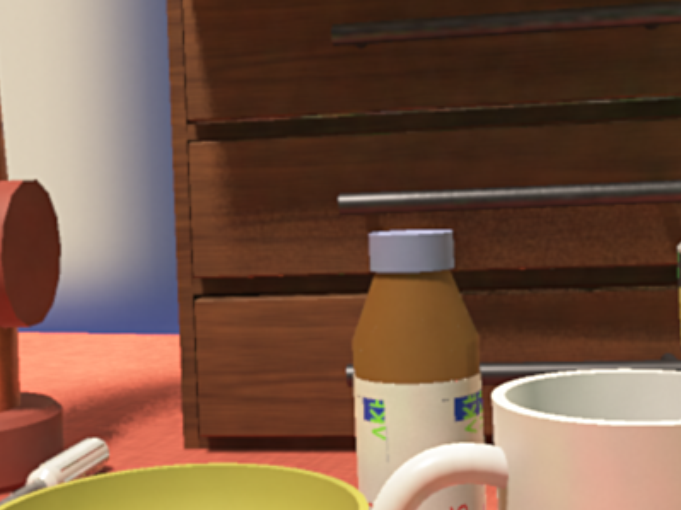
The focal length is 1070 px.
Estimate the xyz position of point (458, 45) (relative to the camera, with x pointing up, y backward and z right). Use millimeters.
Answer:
(109, -551, 61)

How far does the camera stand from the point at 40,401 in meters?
0.572

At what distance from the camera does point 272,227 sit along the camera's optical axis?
574 millimetres

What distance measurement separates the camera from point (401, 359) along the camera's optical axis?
0.368m

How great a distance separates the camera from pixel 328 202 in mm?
568

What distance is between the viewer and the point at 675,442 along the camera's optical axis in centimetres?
24.8

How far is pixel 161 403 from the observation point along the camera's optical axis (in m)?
0.734

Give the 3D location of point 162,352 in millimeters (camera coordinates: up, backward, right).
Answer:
(-86, -965, -159)

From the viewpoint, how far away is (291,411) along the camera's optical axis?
579 millimetres

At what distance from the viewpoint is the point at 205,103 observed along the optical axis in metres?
0.575

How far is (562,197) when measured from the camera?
514 mm
